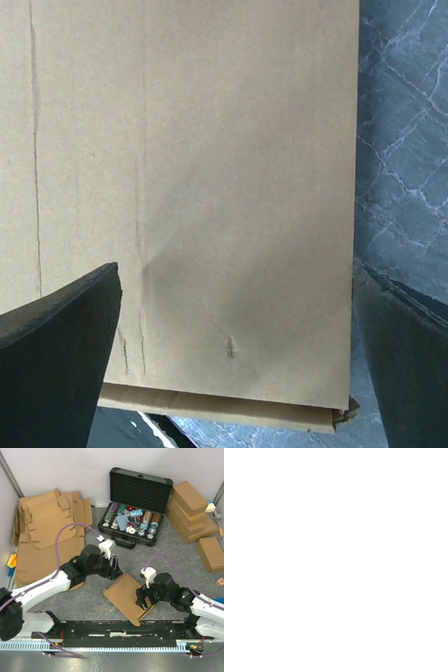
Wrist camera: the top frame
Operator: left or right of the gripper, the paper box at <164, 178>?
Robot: left
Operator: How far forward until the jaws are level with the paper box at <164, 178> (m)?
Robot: 0.03 metres
